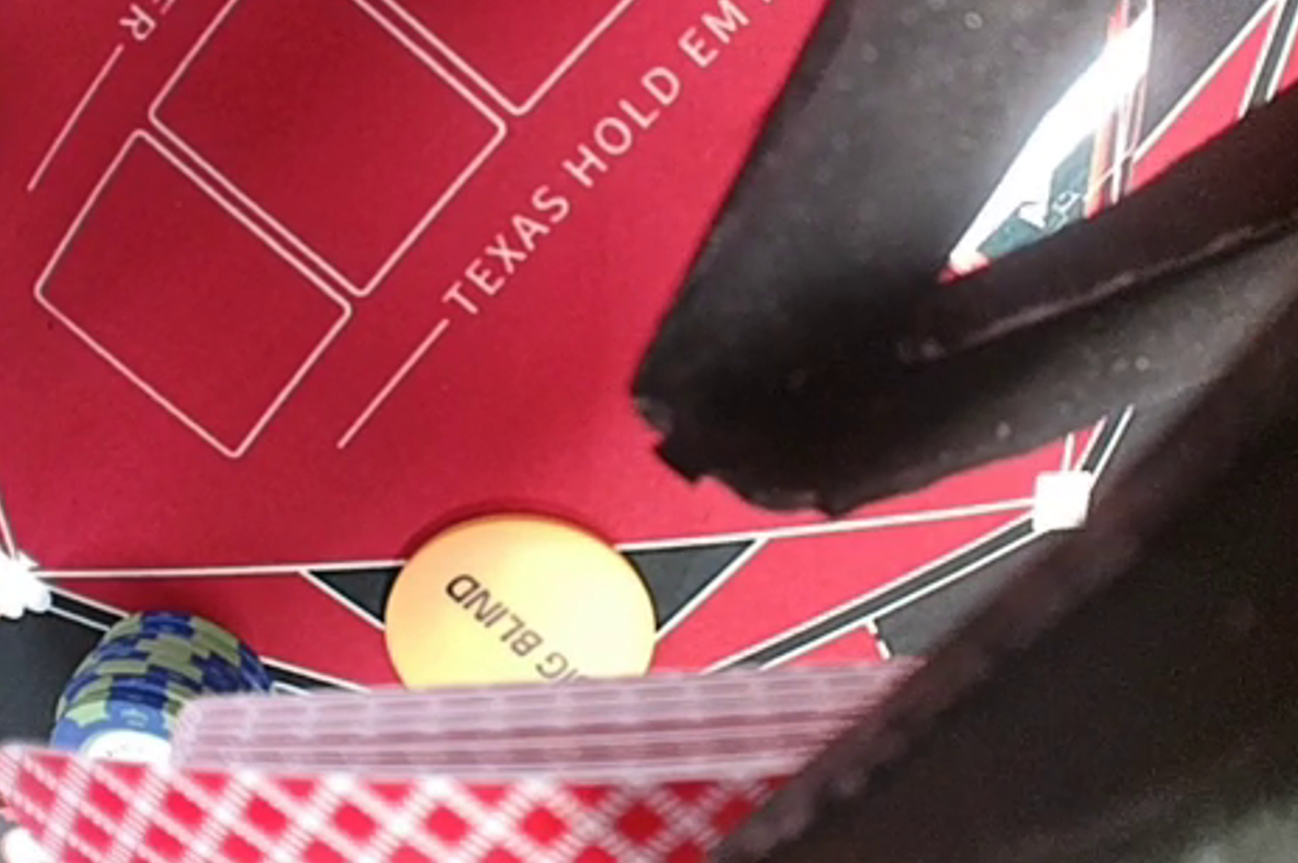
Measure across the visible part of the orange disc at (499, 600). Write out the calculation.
Actual size ≈ 4.6 cm
Edges: (388, 607), (646, 591)
Size in pixels = √((646 − 388)² + (607 − 591)²) = 258 px
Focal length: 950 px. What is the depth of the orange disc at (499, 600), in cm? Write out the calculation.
Distance from the camera = focal length × actual size / size in pixels = 950 × 4.6 / 258 = 16.9 cm
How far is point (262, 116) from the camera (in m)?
0.131
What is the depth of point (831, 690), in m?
0.052
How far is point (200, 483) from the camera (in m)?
0.150
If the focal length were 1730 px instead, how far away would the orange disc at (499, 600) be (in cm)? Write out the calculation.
Distance from the camera = focal length × actual size / size in pixels = 1730 × 4.6 / 258 = 30.8 cm
